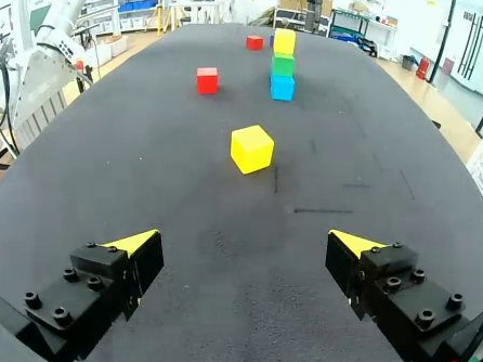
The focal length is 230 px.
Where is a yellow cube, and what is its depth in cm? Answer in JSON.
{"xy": [251, 144], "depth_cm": 20.3}
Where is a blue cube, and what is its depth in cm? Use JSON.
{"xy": [281, 85], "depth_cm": 32.1}
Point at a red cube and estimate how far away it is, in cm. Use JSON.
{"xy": [208, 77], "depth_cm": 31.9}
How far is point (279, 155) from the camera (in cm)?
23.8
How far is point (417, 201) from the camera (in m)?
0.20
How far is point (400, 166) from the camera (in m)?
0.24
